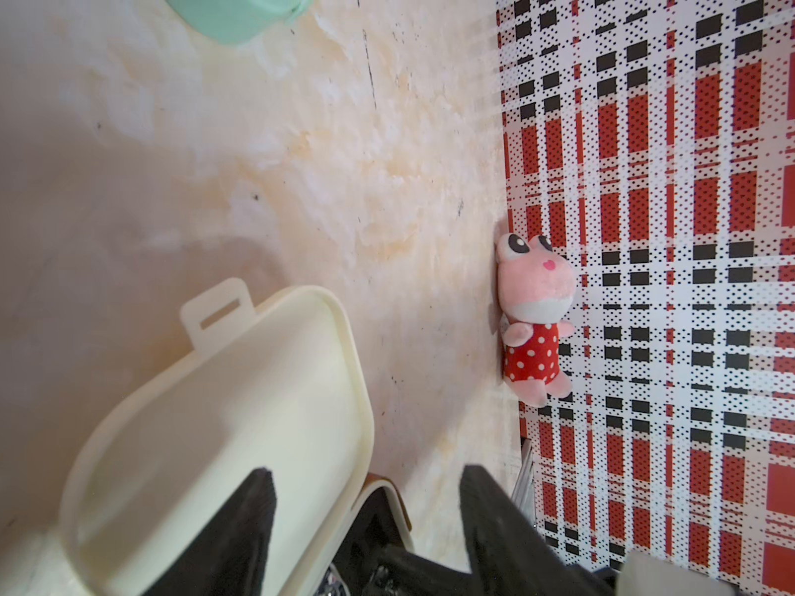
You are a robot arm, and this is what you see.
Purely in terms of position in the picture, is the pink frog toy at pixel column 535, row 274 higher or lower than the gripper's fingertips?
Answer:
Higher.
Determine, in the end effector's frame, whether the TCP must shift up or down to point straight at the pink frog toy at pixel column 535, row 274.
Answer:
Down.
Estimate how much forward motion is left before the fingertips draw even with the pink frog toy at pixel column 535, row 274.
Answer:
30 centimeters.
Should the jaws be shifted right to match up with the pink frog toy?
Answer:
Yes.
